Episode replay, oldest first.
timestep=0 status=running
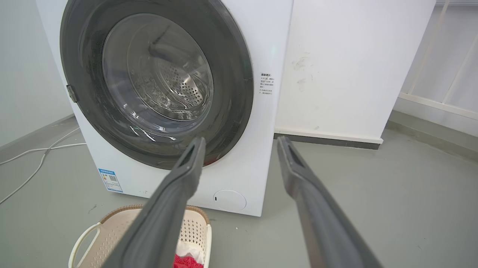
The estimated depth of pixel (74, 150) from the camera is 1019 millimetres.
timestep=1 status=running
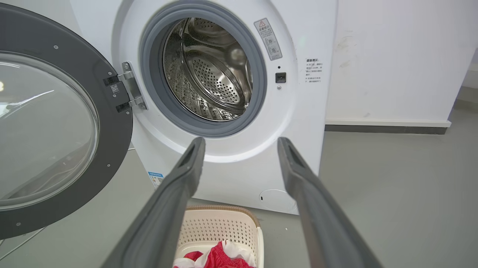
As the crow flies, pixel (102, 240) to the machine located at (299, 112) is 797 millimetres.
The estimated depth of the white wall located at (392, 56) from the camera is 774 millimetres.
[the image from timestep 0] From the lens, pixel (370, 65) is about 870 millimetres away.
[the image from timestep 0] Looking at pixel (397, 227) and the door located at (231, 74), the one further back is pixel (397, 227).
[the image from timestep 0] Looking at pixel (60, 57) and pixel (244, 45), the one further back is pixel (60, 57).
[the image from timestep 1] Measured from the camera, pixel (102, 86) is 449 millimetres away.
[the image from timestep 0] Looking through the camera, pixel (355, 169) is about 919 millimetres away.
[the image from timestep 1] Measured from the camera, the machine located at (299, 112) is 413 millimetres away.
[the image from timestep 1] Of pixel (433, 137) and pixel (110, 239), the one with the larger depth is pixel (433, 137).
